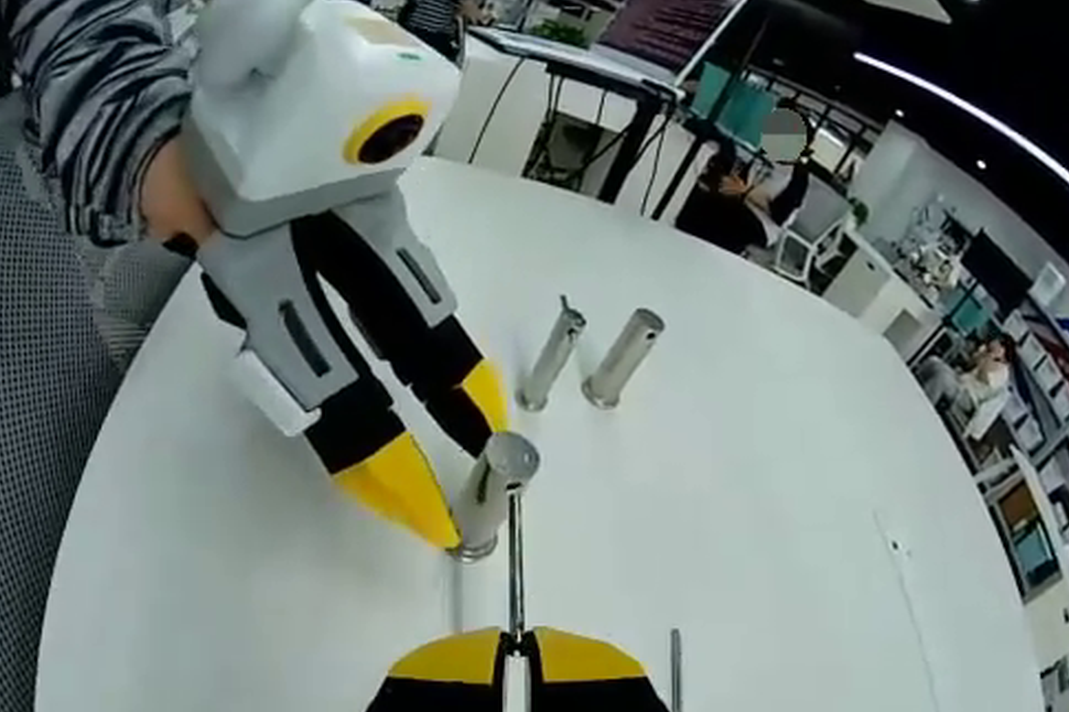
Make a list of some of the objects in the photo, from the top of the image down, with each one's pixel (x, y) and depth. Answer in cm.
- green potted plant: [549, 29]; 197.3 cm
- white office chair: [796, 254]; 196.4 cm
- silver metal cylinder: [569, 325]; 21.8 cm
- silver metal cylinder: [644, 327]; 23.9 cm
- silver metal cylinder: [505, 464]; 15.2 cm

